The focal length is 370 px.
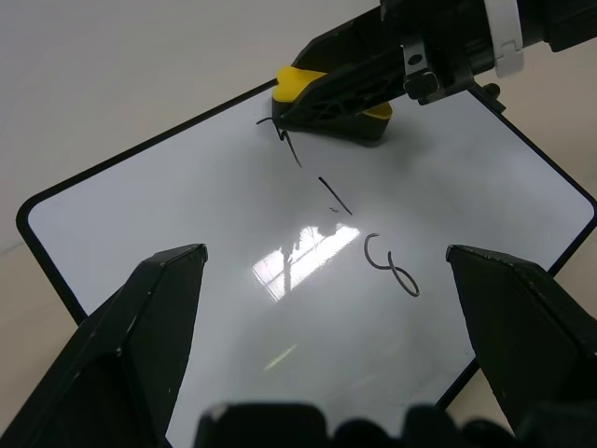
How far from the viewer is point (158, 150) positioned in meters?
0.210

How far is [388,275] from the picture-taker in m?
0.199

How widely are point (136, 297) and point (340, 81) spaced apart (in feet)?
0.495

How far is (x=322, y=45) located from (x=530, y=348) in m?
0.180

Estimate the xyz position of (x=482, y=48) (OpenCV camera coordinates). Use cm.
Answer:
(8.2, -7.9, 15.8)

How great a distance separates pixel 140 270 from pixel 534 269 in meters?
0.080

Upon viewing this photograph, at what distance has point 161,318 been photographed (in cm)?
7.1

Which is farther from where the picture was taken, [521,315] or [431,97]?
[431,97]

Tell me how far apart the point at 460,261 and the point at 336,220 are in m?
0.113

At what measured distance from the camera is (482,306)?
85 mm

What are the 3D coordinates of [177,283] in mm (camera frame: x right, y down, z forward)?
(-26, 12, 79)

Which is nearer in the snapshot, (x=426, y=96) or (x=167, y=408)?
(x=167, y=408)

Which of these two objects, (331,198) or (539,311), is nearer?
(539,311)

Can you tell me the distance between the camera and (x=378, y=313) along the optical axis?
0.189 metres

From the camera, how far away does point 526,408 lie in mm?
69

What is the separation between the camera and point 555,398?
0.204 feet

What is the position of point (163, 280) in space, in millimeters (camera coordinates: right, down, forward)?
(-26, 10, 72)

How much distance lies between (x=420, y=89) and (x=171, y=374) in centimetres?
14.9

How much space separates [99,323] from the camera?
0.061 metres

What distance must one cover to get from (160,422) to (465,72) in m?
0.179

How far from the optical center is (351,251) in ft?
0.668
